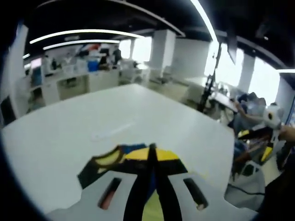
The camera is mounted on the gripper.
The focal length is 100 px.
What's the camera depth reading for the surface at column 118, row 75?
2.31 m from the camera.
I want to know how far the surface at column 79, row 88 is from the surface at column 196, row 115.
Roughly 3.98 m.
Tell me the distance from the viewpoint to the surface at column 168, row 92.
3.35 m, roughly.
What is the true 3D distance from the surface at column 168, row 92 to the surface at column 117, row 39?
Estimated: 4.84 m.
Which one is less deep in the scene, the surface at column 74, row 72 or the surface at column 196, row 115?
That's the surface at column 196, row 115.
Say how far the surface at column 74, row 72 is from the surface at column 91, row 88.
About 0.58 m apart.
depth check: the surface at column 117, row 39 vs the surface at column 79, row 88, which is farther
The surface at column 117, row 39 is further away.
